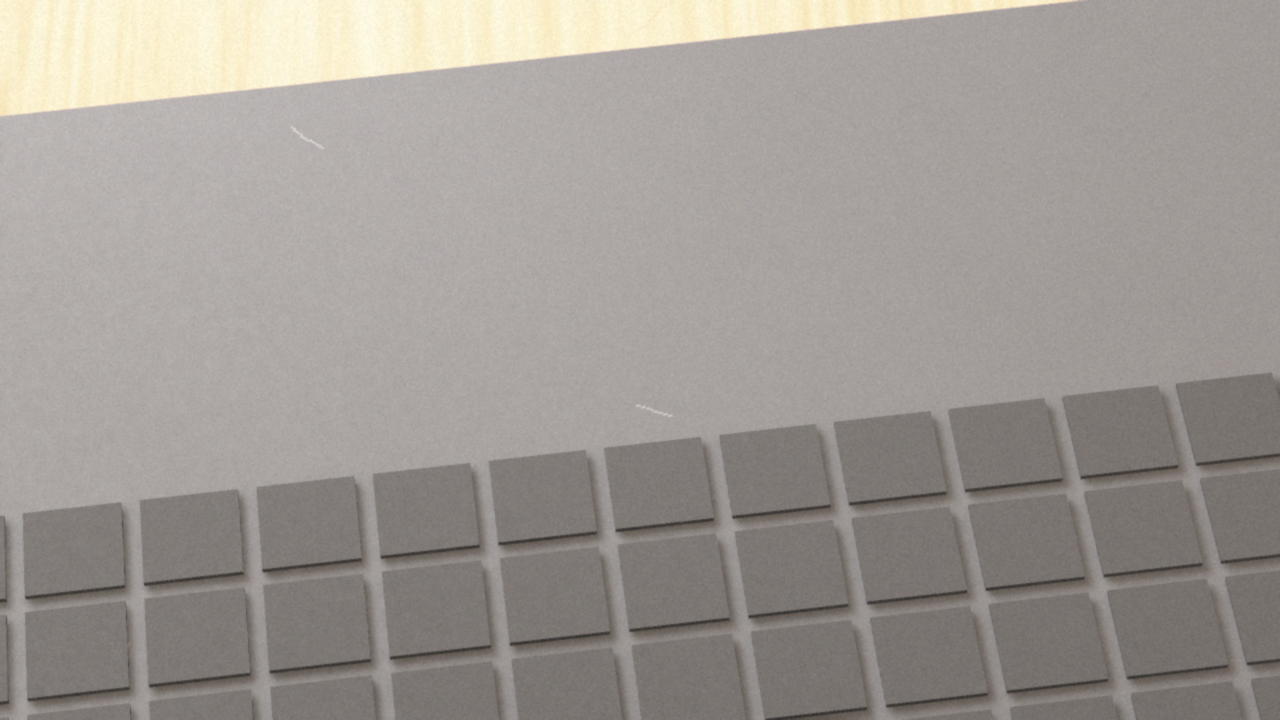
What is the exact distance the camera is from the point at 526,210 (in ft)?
2.042

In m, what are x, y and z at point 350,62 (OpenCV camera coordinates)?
(-0.053, -0.054, 0.659)

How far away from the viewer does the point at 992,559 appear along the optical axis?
577 mm

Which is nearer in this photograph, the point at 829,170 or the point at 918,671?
the point at 918,671

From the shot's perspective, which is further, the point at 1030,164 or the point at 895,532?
the point at 1030,164

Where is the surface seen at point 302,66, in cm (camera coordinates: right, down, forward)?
(-6.1, -5.3, 65.8)

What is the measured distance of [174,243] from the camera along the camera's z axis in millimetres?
620

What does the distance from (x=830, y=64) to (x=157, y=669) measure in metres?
0.165

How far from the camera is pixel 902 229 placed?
0.618 meters

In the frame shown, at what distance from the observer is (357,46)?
661 mm

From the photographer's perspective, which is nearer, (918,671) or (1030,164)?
(918,671)

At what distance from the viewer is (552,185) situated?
0.626m

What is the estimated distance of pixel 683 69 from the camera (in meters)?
0.640

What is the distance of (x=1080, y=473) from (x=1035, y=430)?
0.011 meters

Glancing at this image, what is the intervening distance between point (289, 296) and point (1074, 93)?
5.59 inches

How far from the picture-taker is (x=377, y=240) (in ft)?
2.032

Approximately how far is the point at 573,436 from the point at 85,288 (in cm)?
8.9

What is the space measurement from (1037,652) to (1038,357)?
0.190 ft

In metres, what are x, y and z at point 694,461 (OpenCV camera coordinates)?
(0.009, 0.017, 0.590)

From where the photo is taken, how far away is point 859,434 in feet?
1.943

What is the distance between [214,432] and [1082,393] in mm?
143
